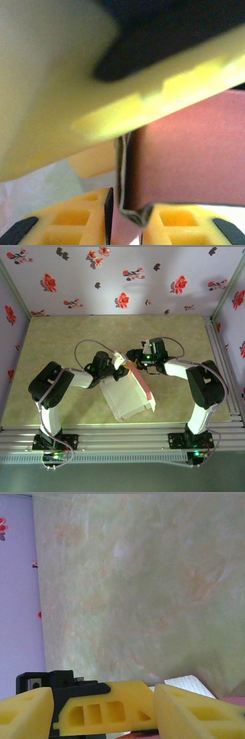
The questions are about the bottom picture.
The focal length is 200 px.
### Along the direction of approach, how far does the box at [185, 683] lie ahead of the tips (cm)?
5.6 cm along the approach axis.

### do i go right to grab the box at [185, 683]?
Yep

